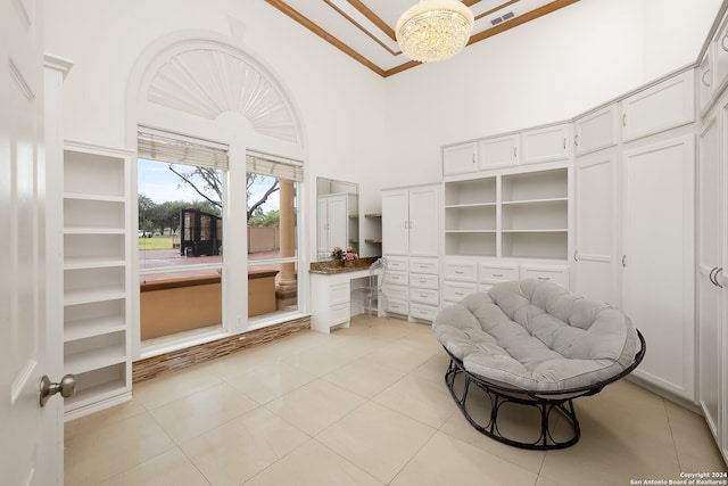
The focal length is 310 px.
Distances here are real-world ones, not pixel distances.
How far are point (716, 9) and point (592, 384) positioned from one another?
3.09 metres

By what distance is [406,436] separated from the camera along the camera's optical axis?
205 centimetres

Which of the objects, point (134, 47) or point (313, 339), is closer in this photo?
point (134, 47)

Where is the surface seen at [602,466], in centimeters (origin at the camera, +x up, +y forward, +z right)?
(-128, 177, 137)

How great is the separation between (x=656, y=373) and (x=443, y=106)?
4.14 meters

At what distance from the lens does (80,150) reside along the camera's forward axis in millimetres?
2252

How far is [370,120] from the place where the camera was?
5.30 meters

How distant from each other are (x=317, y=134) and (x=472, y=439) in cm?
395

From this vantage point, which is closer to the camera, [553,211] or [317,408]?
[317,408]

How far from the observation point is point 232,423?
2191 millimetres

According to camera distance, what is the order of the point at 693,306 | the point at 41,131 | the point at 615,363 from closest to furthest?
the point at 41,131
the point at 615,363
the point at 693,306

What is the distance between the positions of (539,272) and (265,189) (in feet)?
11.3

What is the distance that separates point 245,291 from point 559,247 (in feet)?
12.8

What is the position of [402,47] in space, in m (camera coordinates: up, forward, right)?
(1.76, 2.79, 0.34)

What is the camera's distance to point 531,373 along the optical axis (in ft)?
6.14

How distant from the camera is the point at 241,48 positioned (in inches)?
137

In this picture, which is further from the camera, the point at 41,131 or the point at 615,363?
the point at 615,363

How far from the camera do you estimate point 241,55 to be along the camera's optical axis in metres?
3.52

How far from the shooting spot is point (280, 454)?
1.89 meters

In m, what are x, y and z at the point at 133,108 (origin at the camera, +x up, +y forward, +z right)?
(1.19, 2.73, -2.04)

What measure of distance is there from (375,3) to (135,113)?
3.09m

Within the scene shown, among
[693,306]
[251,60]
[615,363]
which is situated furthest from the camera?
[251,60]

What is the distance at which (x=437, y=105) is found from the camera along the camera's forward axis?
16.2 feet
